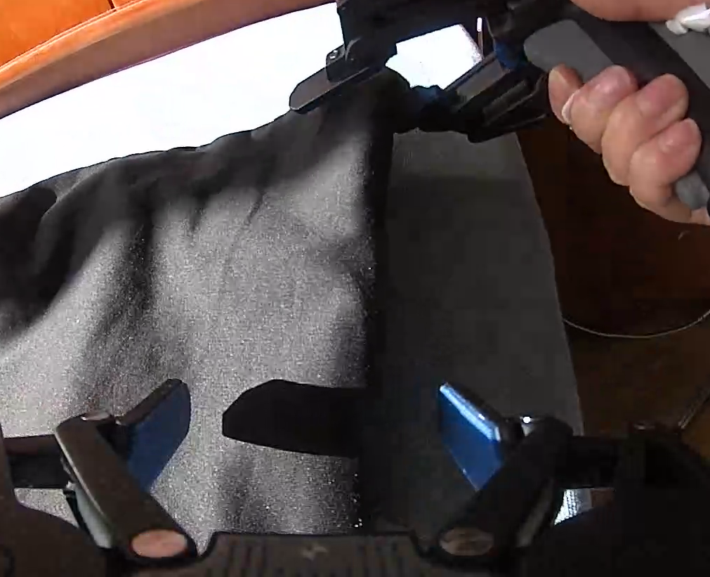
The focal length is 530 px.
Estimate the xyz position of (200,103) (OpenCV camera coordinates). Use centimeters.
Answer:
(-13.0, -15.7, 41.4)

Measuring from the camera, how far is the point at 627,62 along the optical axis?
14.0cm

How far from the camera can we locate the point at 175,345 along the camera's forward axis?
197mm

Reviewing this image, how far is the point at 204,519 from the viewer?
15.5 centimetres

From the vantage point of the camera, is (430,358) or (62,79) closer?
(430,358)

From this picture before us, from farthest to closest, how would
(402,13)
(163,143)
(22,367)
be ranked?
(163,143), (22,367), (402,13)

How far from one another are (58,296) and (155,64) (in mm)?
411

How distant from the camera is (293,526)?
15.0 centimetres

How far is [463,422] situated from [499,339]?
0.273 feet

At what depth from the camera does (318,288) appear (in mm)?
189

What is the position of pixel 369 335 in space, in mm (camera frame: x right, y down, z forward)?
(5, 16, 175)

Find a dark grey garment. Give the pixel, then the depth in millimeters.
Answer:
(207, 284), 210 millimeters

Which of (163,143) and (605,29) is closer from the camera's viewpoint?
(605,29)

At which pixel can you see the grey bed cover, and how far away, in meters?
[467, 242], 0.237 meters

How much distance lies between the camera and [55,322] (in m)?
0.218

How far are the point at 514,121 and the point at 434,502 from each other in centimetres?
17.4

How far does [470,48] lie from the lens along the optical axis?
371mm

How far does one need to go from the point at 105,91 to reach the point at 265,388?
513 millimetres

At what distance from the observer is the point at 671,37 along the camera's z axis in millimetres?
126
